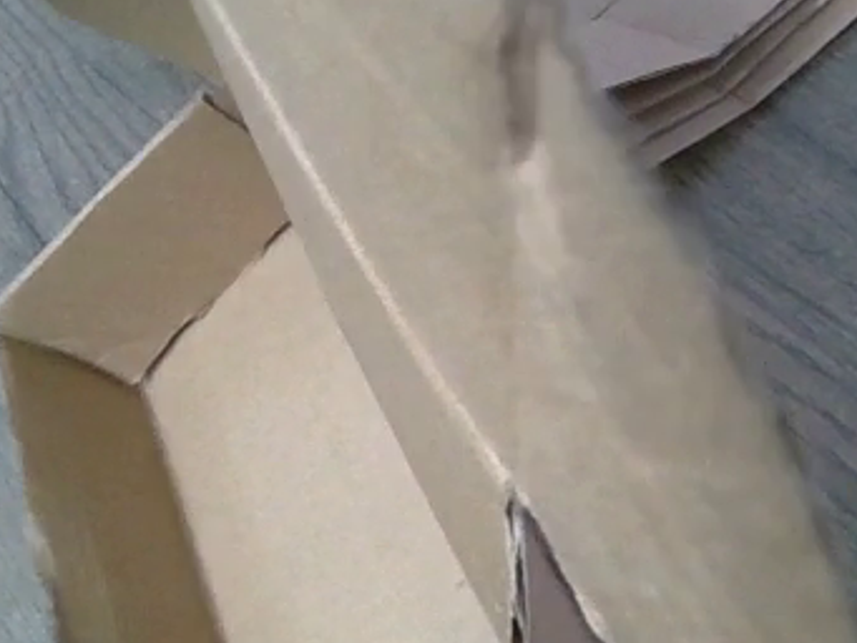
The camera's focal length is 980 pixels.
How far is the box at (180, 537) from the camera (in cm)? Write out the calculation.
Real span ~ 8.9 cm
Opposite edges: (53, 601), (391, 434)
Apparent span = sqrt((391 - 53)**2 + (601 - 434)**2) = 377 px
Depth = focal length * real span / apparent span = 980 * 8.9 / 377 = 23.1 cm
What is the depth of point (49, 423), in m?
0.26
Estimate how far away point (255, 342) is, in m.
0.28
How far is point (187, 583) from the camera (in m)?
0.26
